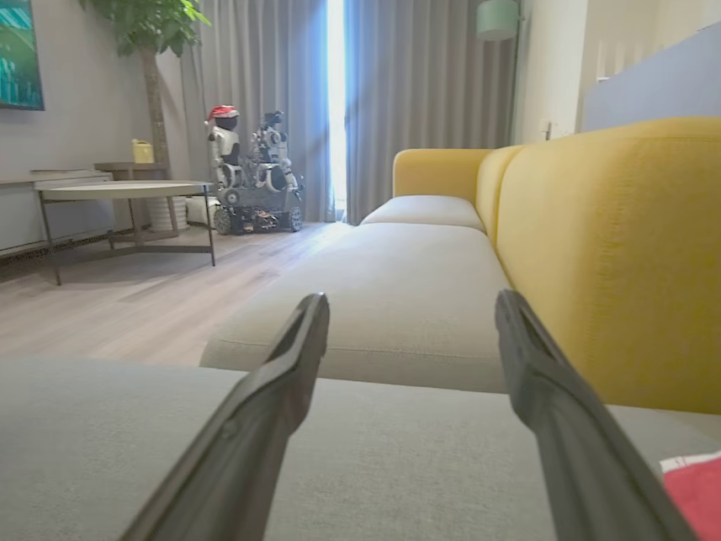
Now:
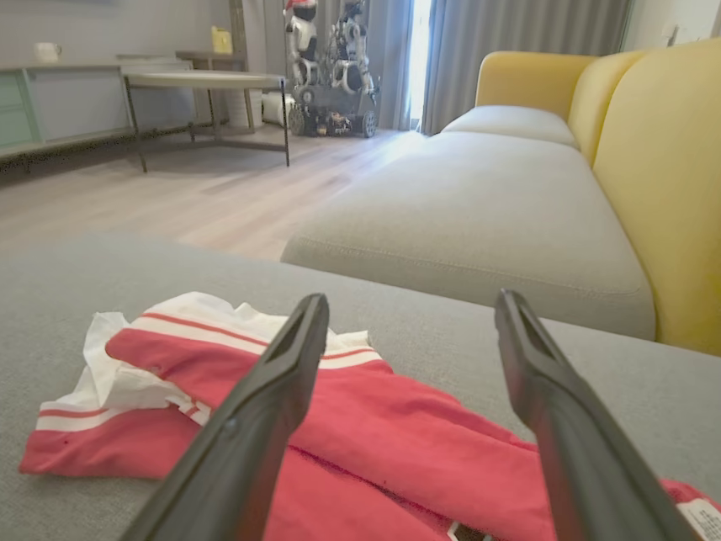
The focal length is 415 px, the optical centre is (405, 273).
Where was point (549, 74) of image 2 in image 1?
[454, 166]
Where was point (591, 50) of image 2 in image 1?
[488, 143]
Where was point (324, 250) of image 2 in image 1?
[241, 349]
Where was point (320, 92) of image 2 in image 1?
[244, 192]
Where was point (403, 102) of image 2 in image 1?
[327, 196]
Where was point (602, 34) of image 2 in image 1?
[496, 130]
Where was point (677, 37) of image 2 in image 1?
[552, 131]
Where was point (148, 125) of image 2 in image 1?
[63, 237]
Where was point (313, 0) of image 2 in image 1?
[234, 112]
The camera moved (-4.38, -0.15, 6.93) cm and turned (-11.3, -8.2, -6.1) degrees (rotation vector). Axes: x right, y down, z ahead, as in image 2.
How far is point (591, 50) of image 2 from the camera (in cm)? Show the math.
Match in image 1: (488, 143)
Lens distortion: small
Corrected for the turn = (488, 143) rotated by (11.3, 8.2, 6.1) degrees = (583, 52)
Parallax in x = 583 - 591 = -8 px, too small to triangulate
Depth by eye ≈ 310.0 cm
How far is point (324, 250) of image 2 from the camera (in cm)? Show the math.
Match in image 1: (241, 349)
Lens distortion: small
Corrected for the turn = (241, 349) rotated by (11.3, 8.2, 6.1) degrees = (306, 251)
Parallax in x = 306 - 324 = -18 px
Pixels from centre = 306 - 405 = -99 px
Depth = (focal length · move right - pixels from centre · move ahead) / parallax = (415 · (-4.38) - (-99) · 6.93) / (-18) = (-1817.7 - (-686.07)) / (-18) = -1131.63 / (-18) = 62.9 cm
